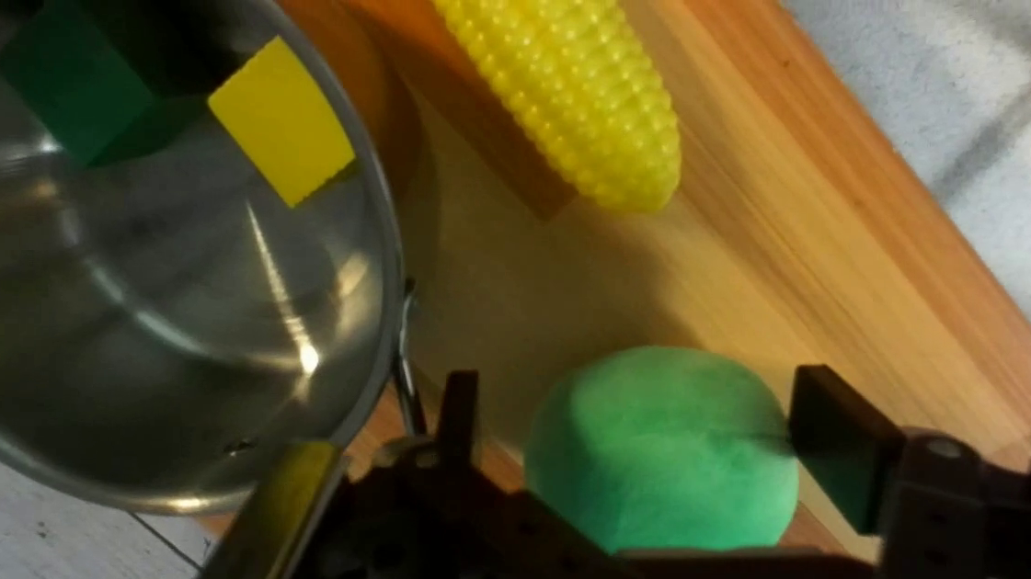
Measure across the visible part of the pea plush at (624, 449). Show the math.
Physical span ≈ 6.4 cm
Edge pixels: (524, 451), (789, 446)
Span in the image = √((789 - 524)² + (451 - 446)²) = 265 px
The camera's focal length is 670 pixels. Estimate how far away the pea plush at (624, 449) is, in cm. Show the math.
Distance from the camera = focal length × physical span / span in the image = 670 × 6.4 / 265 = 16.2 cm
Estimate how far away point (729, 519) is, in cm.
14.9
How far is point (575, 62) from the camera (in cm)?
13.4
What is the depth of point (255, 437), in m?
0.18
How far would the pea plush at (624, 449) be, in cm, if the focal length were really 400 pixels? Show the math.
Distance from the camera = focal length × physical span / span in the image = 400 × 6.4 / 265 = 9.7 cm
